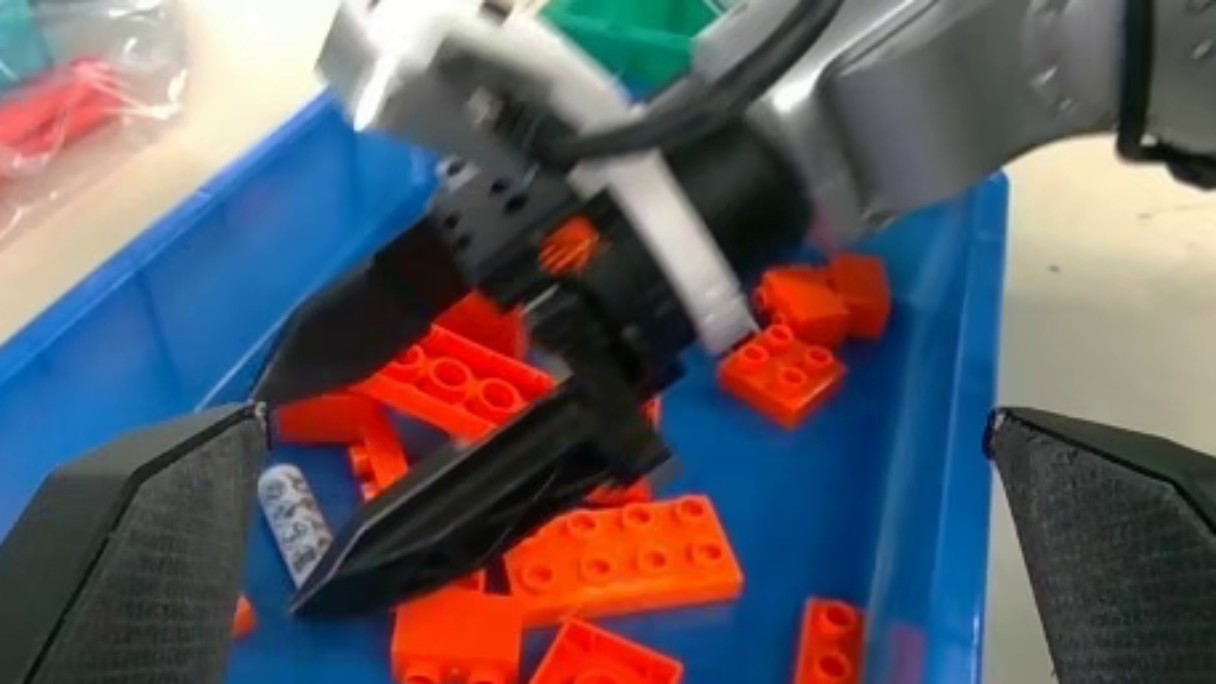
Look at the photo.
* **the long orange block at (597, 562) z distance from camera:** 255 mm
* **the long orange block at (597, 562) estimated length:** 55 mm
